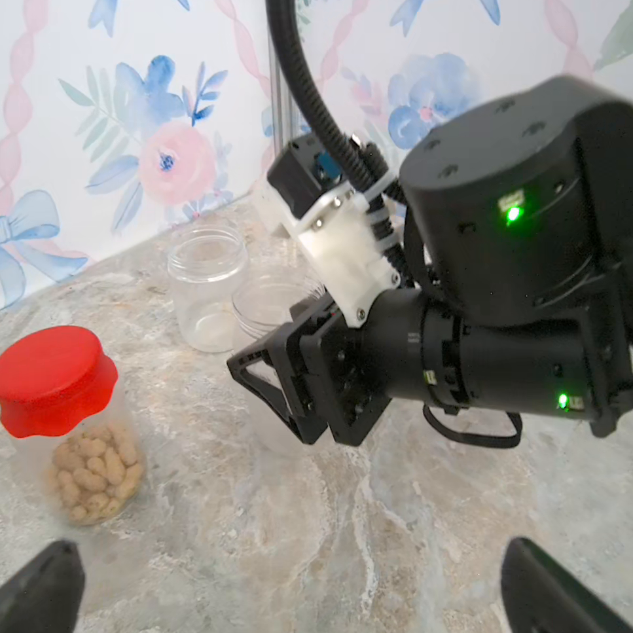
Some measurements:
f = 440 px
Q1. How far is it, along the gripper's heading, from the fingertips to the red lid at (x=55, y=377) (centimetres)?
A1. That'd be 15.4 cm.

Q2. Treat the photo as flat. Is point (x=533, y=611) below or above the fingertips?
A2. In the photo, point (x=533, y=611) is below the fingertips.

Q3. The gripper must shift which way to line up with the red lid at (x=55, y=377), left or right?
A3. Left, I think.

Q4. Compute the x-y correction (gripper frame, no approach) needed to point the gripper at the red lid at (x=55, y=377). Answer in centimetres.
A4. It's 14.1 cm left and 6.5 cm down.

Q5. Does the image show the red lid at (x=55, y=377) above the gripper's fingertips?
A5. Yes.

